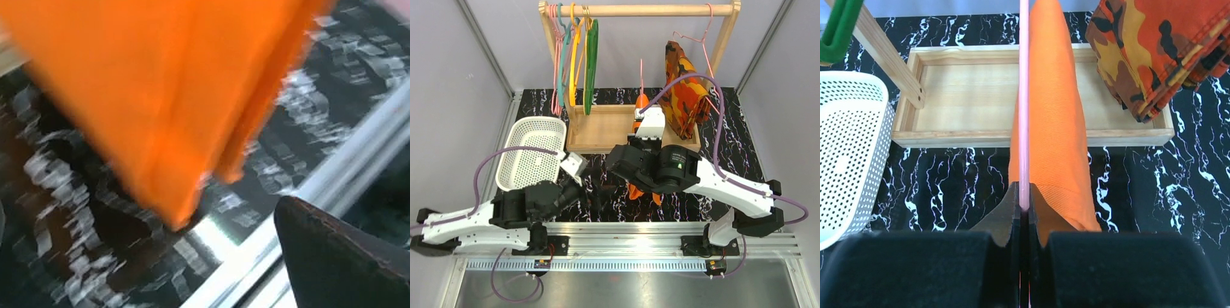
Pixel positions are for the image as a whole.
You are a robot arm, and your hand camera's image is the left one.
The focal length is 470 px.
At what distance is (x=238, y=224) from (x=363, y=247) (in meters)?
0.385

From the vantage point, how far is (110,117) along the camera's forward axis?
0.332 m

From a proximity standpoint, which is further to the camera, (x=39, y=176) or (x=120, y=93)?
(x=39, y=176)

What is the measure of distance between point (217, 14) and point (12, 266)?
0.292 metres

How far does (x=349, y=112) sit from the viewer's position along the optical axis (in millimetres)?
607

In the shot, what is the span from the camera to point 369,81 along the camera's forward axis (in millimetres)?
645

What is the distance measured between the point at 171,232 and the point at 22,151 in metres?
0.168

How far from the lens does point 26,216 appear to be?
42.1cm

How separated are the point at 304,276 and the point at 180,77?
166 mm

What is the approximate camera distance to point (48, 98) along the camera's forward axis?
0.486m

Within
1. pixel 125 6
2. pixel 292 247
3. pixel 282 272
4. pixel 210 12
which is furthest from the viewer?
pixel 282 272

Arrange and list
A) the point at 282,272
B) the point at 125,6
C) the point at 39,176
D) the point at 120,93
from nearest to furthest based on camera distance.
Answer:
the point at 125,6
the point at 120,93
the point at 39,176
the point at 282,272

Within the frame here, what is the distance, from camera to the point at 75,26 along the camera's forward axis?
30.7 cm

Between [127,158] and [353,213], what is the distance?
299mm

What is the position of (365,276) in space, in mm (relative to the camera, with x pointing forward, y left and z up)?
(100, -32, -25)

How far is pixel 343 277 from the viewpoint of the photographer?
0.110m

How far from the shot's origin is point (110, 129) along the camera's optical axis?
0.340 metres

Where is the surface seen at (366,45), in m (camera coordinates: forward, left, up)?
(0.678, -0.223, 0.151)

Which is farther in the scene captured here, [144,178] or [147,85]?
[144,178]

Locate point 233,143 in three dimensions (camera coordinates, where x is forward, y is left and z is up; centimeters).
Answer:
(29.6, -1.7, 0.7)

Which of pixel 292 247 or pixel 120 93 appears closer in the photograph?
pixel 292 247

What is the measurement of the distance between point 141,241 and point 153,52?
0.229 m

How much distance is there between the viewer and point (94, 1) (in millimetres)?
282
